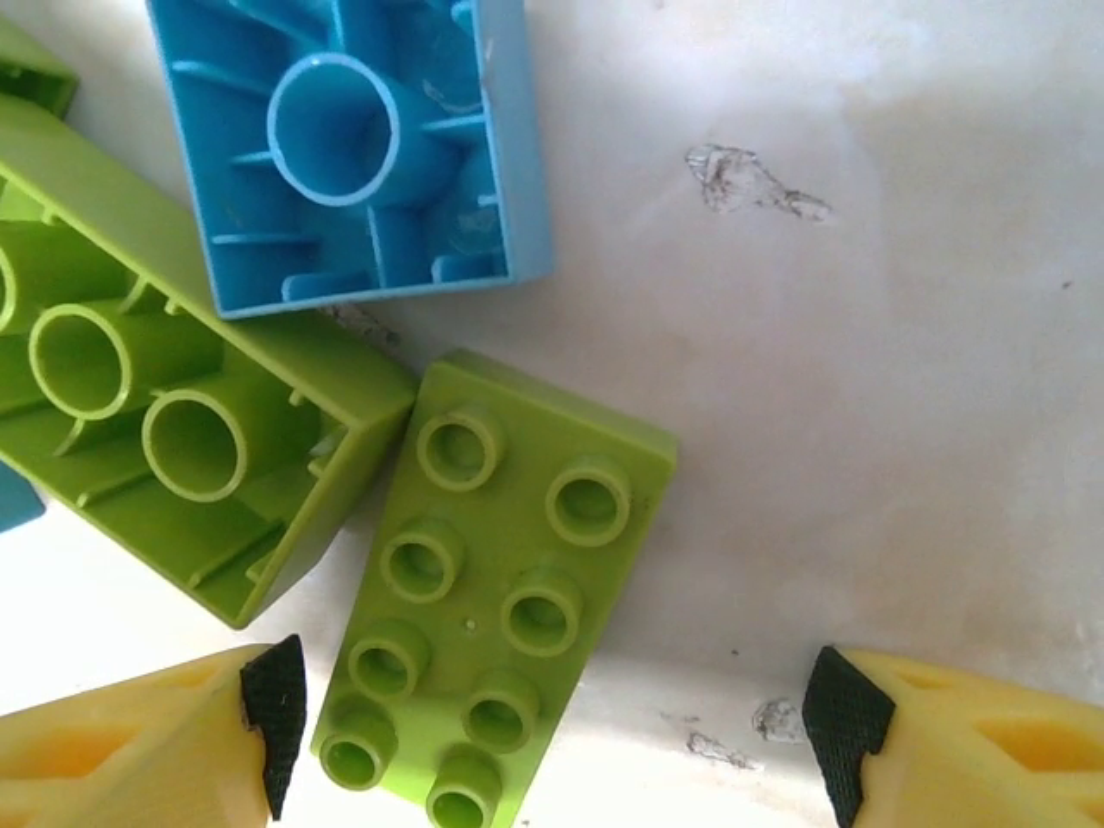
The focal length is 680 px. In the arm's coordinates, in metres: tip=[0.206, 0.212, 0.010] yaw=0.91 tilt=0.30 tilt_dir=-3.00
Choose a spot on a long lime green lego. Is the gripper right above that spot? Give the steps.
Long lime green lego: pixel (526, 492)
Going straight down, the gripper lands at: (556, 677)
Gap right in the image ~ -0.003 m
Gap up in the image ~ 0.030 m
Image right, in the arm's axes = (cos(yaw), sin(yaw)) = (cos(0.91), sin(0.91)) = (0.614, 0.790)
Image up, in the arm's axes = (-sin(yaw), cos(yaw)) = (-0.790, 0.614)
Move = gap right * image right + gap up * image up = -0.003 * (0.614, 0.790) + 0.030 * (-0.790, 0.614) = (-0.026, 0.016) m
Goal = tip + move = (0.206, 0.212) + (-0.026, 0.016) = (0.180, 0.228) m
Distance to move = sqrt((-0.026)**2 + 0.016**2) = 0.031 m
Lined up (within 0.02 m)? 0.031 >= 0.02, so no
